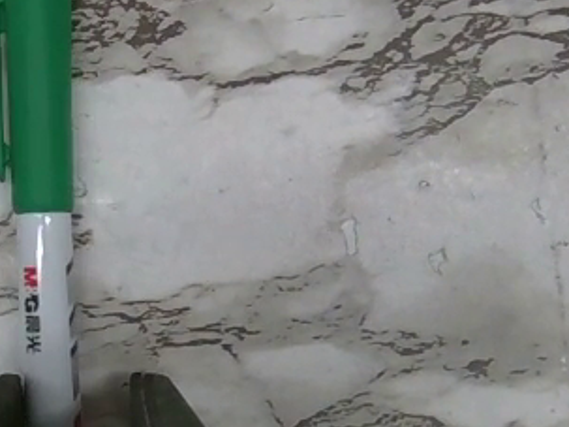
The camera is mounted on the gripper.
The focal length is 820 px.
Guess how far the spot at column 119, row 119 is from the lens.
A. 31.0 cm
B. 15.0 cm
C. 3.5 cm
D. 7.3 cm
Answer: B. 15.0 cm
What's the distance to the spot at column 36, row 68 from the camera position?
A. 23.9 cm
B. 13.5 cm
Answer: B. 13.5 cm
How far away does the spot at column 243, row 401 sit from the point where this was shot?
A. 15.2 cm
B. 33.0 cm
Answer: A. 15.2 cm
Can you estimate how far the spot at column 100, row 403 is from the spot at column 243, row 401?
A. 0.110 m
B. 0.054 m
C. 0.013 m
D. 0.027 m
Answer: D. 0.027 m
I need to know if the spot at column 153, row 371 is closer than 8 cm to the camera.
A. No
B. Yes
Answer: A. No
